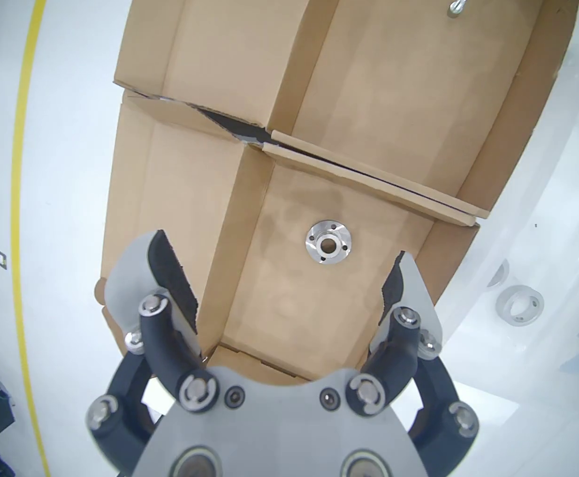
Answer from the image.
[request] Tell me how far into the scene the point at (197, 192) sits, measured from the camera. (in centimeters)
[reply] 26.0 cm
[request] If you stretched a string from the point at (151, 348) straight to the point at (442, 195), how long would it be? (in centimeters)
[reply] 23.2 cm
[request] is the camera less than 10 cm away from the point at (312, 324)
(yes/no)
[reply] no
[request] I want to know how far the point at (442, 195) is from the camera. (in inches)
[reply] 7.7 in
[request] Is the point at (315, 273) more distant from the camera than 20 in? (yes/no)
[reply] no
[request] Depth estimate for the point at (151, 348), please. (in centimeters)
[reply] 6.9 cm
